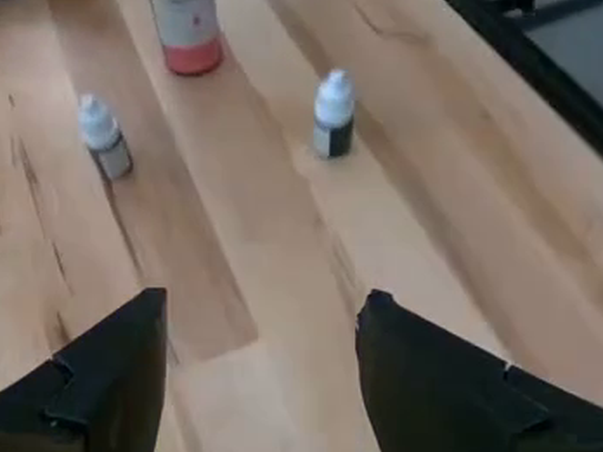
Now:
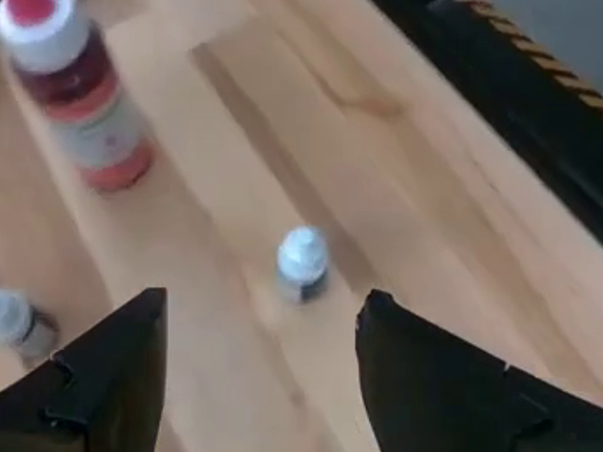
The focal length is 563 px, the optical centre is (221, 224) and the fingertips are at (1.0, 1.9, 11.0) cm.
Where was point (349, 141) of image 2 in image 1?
[382, 57]
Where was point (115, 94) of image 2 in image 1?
out of view
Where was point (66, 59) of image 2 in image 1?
out of view
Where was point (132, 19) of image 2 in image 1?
out of view
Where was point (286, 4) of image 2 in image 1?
out of view
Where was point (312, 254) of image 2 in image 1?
[343, 93]
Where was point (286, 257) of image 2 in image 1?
[322, 99]
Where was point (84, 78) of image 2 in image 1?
out of view
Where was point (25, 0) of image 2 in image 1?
out of view
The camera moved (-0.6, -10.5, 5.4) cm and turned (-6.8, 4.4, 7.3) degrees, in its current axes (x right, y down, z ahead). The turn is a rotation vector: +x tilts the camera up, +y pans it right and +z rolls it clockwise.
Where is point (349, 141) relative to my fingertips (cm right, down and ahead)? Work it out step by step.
In image 1: (382, 57)
Lens distortion: small
Corrected for the turn = (382, 57) rotated by (6.8, -4.4, -7.3) degrees = (315, -32)
Shift in y = -32 - 141 = -173 px
Pixels from centre = -32 - 224 = -256 px
Depth = (focal length · move down - pixels from centre · move ahead) / shift = (563 · (-10.5) - (-256) · 5.4) / (-173) = (-5911.5 - (-1382.4)) / (-173) = -4529.1 / (-173) = 26.2 cm
Right of the camera = (x - centre x) · depth / focal length = (349 - 221) · 26.2 / 563 = 6.0 cm
Down from the camera = (y - centre y) · depth / focal length = (141 - 224) · 26.2 / 563 = -3.9 cm
From the fingertips = (right, down, depth) - fingertips = (6.0, -3.9, 26.2) - (1.0, 1.9, 11.0) = (5.0, -5.8, 15.2) cm
Between the fingers? no
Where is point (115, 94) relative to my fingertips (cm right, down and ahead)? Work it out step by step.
In image 1: out of view, so can't triangulate
Estimated depth ≈ 21.8 cm
Right of the camera = (x - centre x) · depth / focal length = (115 - 221) · 21.8 / 563 = -4.1 cm
Down from the camera = (y - centre y) · depth / focal length = (94 - 224) · 21.8 / 563 = -5.0 cm
From the fingertips = (right, down, depth) - fingertips = (-4.1, -5.0, 21.8) - (1.0, 1.9, 11.0) = (-5.1, -6.9, 10.8) cm
Between the fingers? no
